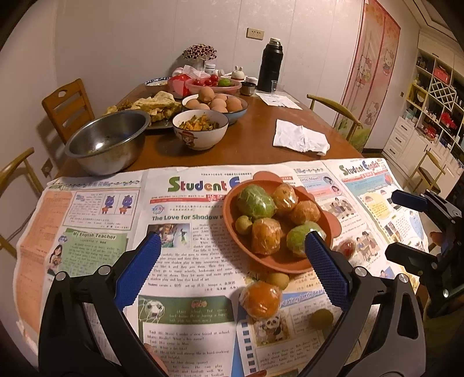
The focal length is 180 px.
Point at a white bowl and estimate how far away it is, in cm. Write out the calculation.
Pixel: (199, 140)
Opposite edges: (173, 130), (226, 130)
Size in pixels = 226 - 173 = 53 px
Physical size: about 9.9 cm
Depth = focal length * physical size / size in pixels = 180 * 9.9 / 53 = 33.6 cm
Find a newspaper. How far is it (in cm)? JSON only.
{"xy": [186, 311], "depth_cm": 14.8}
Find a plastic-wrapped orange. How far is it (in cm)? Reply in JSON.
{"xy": [260, 299], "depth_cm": 13.7}
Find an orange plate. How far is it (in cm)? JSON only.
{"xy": [282, 261], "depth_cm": 19.7}
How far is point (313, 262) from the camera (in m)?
0.09
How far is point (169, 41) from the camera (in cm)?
75.4
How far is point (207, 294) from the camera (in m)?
0.17
